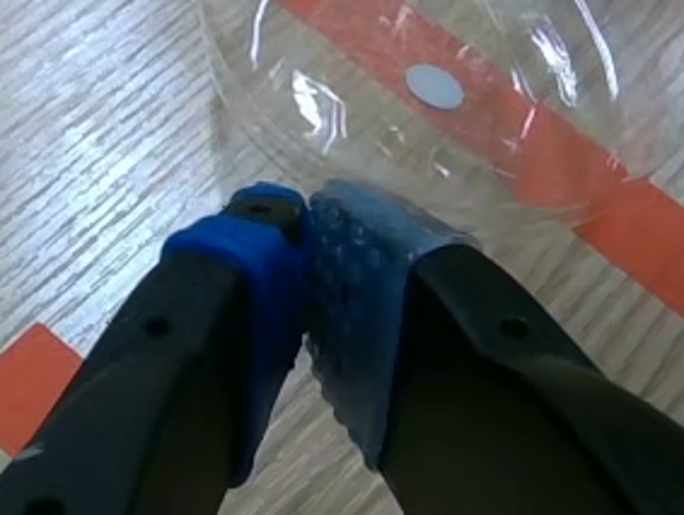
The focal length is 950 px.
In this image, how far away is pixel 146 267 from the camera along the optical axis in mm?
169

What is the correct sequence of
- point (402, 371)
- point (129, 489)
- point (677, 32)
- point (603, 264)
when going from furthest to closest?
1. point (677, 32)
2. point (603, 264)
3. point (402, 371)
4. point (129, 489)

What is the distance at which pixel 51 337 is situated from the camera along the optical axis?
0.528 feet

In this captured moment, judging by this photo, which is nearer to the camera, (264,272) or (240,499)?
(264,272)

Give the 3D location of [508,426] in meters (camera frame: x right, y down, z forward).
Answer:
(0.017, 0.018, 0.105)

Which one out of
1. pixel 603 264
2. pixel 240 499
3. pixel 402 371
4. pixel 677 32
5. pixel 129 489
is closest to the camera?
pixel 129 489

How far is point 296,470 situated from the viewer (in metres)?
0.157

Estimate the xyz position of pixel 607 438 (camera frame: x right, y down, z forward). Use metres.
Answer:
(0.025, 0.017, 0.094)

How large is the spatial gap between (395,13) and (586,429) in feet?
0.417

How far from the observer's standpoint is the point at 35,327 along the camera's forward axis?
161mm

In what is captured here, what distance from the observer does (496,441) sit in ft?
0.353

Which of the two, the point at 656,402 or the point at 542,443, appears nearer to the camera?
the point at 542,443

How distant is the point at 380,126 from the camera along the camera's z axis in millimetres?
188

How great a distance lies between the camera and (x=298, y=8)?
0.655 ft

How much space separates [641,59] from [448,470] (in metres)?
0.118

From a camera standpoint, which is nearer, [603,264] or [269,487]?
[269,487]

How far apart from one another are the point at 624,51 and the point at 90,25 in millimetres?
112

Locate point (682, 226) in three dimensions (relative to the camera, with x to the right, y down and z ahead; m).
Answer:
(0.063, -0.006, 0.186)

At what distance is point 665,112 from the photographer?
198 mm

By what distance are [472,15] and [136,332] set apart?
0.403 ft

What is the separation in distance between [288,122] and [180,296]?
7.6 centimetres

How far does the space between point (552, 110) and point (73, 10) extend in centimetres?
10.1

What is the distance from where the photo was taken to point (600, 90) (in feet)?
0.651
